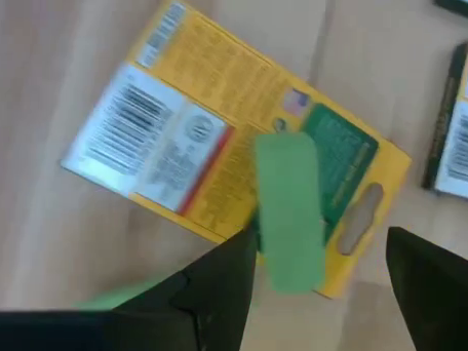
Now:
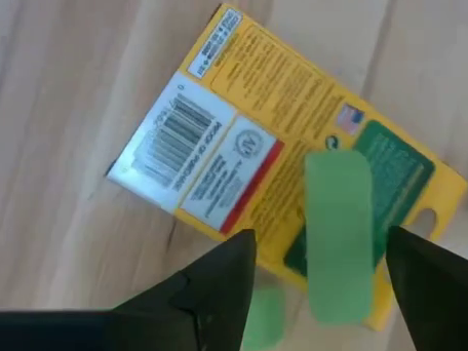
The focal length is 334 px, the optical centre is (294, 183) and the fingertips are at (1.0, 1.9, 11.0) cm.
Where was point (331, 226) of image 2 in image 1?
[282, 203]
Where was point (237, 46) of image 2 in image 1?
[184, 36]
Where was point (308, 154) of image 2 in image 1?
[257, 137]
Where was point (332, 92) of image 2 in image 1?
[277, 78]
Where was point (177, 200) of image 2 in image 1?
[133, 185]
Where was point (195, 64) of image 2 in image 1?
[143, 54]
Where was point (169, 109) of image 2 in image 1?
[120, 98]
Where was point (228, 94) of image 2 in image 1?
[177, 83]
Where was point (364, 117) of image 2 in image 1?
[310, 100]
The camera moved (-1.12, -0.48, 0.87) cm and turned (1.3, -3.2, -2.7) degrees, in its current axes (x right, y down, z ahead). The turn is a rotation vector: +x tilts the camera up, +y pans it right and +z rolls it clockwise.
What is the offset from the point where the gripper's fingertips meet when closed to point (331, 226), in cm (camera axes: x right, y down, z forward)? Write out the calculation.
Same point in image 1: (282, 203)
Lens distortion: small
With the camera's turn undone = (282, 203) rotated by (-1.3, 3.2, 2.7) degrees = (300, 210)
Parallax in x = 300 − 331 = -31 px
Pixels from centre = 300 − 294 = 6 px
Depth = (focal length × move right − pixels from centre × move ahead) ÷ parallax = (334 × (-1.12) − 6 × 0.87) ÷ (-31) = (-374.08 − 5.22) ÷ (-31) = -379.3 ÷ (-31) = 12.2 cm
Right of the camera = (x − centre x) × depth ÷ focal length = (331 − 294) × 12.2 ÷ 334 = 1.4 cm
Down from the camera = (y − centre y) × depth ÷ focal length = (226 − 183) × 12.2 ÷ 334 = 1.6 cm
Offset = (right, down, depth) − fingertips = (1.4, 1.6, 12.2) − (1.0, 1.9, 11.0) = (0.4, -0.3, 1.2) cm
Would closing now pinch that exact spot? maybe
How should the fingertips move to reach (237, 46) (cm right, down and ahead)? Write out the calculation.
Same point in image 1: (184, 36)
Lens distortion: small
With the camera's turn undone = (184, 36) rotated by (-1.3, 3.2, 2.7) degrees = (212, 43)
Parallax in x = 212 − 237 = -25 px
Pixels from centre = 212 − 294 = -82 px
Depth = (focal length × move right − pixels from centre × move ahead) ÷ parallax = (334 × (-1.12) − (-82) × 0.87) ÷ (-25) = (-374.08 − (-71.34)) ÷ (-25) = -302.74 ÷ (-25) = 12.1 cm
Right of the camera = (x − centre x) × depth ÷ focal length = (237 − 294) × 12.1 ÷ 334 = -2.1 cm
Down from the camera = (y − centre y) × depth ÷ focal length = (46 − 183) × 12.1 ÷ 334 = -5.0 cm
Offset = (right, down, depth) − fingertips = (-2.1, -5.0, 12.1) − (1.0, 1.9, 11.0) = (-3.1, -6.9, 1.1) cm
Would closing now pinch that exact spot? no
